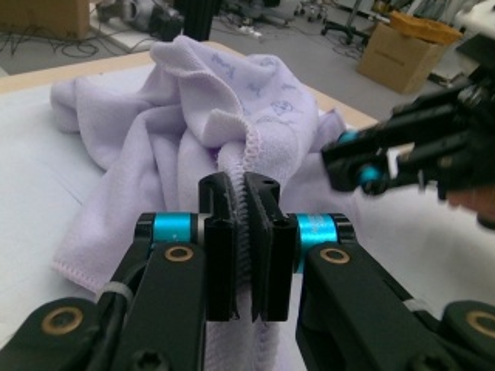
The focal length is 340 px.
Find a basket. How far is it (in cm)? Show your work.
Position in the image: (429, 30)
Edges: (390, 20), (459, 38)
Size in pixels = √((459 − 390)² + (38 − 20)²) = 71 px
Real size ≈ 46.8 cm
Distance = focal length × real size ÷ size in pixels = 340 × 46.8 ÷ 71 = 224.1 cm
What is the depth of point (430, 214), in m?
0.309
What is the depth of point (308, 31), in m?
3.290
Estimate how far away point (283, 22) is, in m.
3.328
